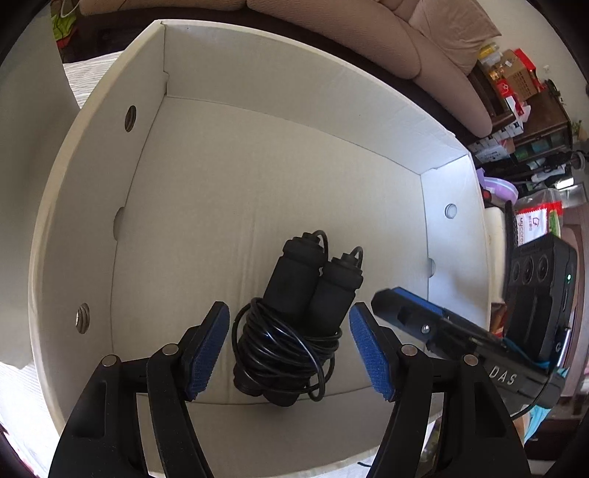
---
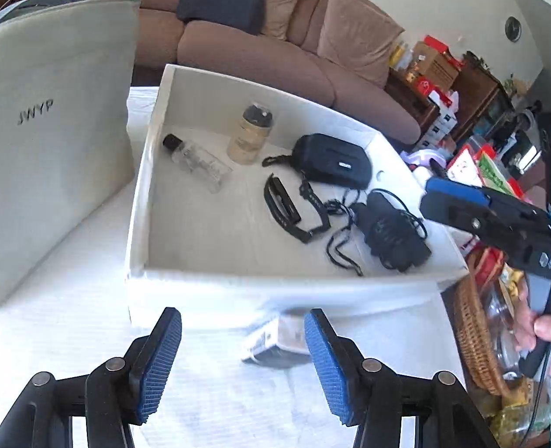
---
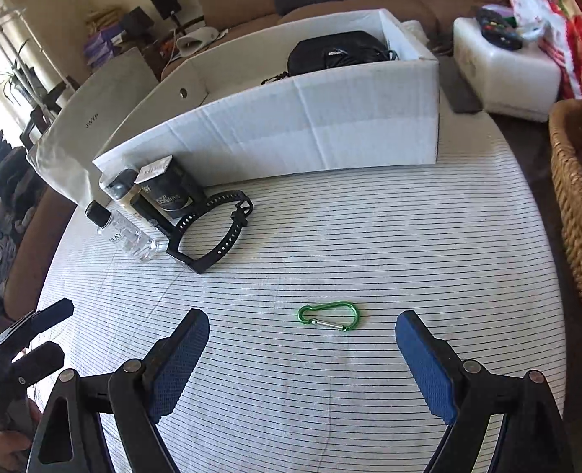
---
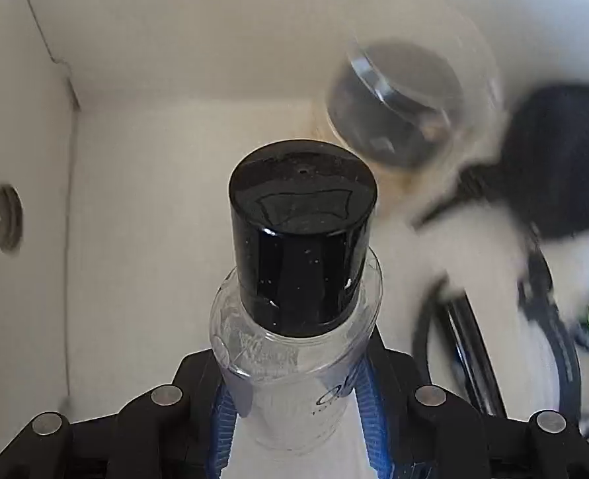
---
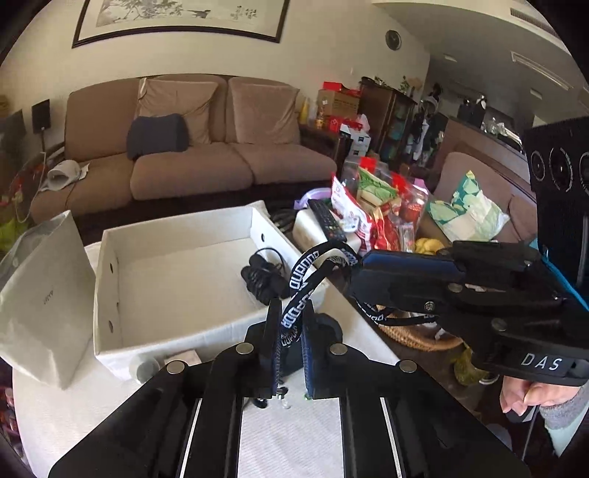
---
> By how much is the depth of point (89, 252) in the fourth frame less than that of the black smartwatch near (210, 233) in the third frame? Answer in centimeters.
10.4
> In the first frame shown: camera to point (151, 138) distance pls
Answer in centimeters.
15.9
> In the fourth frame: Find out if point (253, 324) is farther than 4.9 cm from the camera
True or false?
True
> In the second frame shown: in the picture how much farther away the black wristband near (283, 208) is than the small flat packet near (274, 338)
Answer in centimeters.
18.7
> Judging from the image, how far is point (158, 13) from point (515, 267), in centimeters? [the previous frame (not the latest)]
20.7
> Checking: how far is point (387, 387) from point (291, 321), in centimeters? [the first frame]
8.9
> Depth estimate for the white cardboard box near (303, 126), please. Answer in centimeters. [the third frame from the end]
20.1
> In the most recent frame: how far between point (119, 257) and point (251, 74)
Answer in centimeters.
177.4
